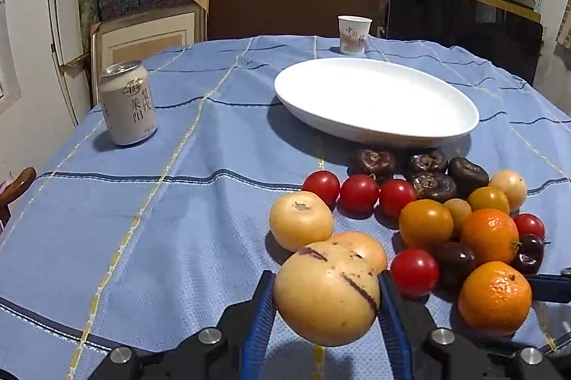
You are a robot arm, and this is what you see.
- Leaving out the nearer of the paper cup and the pale yellow round fruit at pixel x=325, y=292 to the camera, is the paper cup the one left?
= yes
- If this image loads line by line from the top down, which of the pale yellow round fruit at pixel x=325, y=292 or the paper cup appears on screen first?
= the paper cup
- If depth keying removed only the more distant of the paper cup and the pale yellow round fruit at pixel x=325, y=292, would the pale yellow round fruit at pixel x=325, y=292 stay in the picture?
= yes
